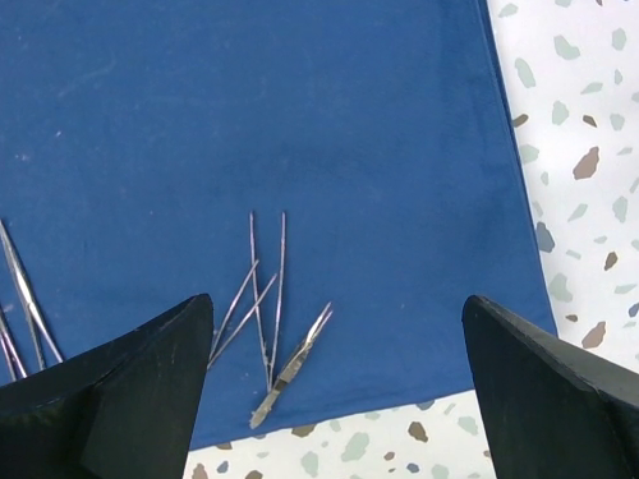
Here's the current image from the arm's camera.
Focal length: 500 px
- the surface at (198, 95) z-depth: 300 mm
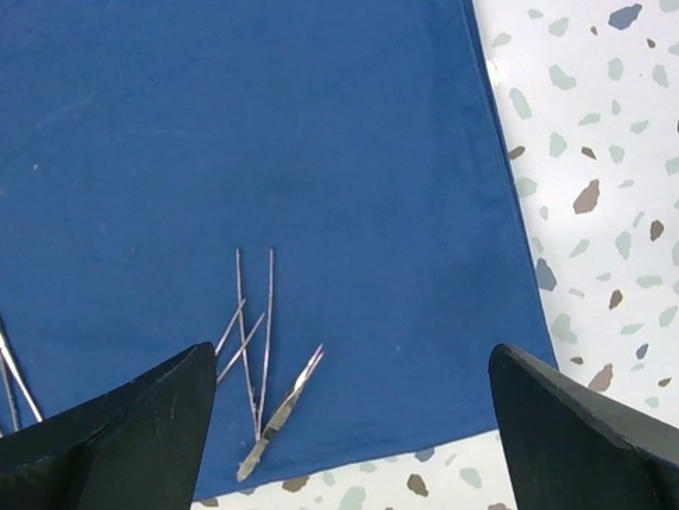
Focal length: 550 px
- the surface at (193, 190) z-depth: 325 mm
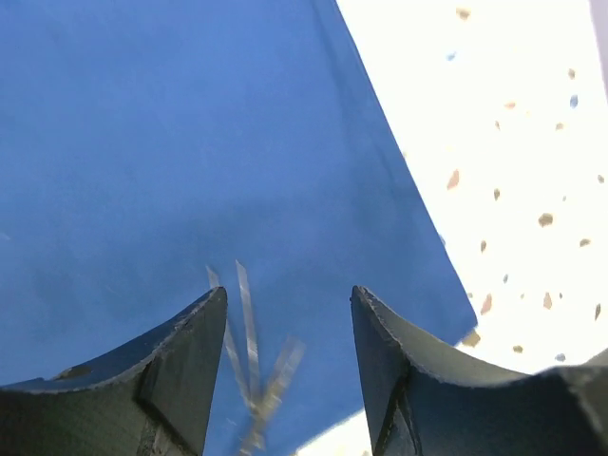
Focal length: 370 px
- the surface at (467, 373) z-depth: 66 mm
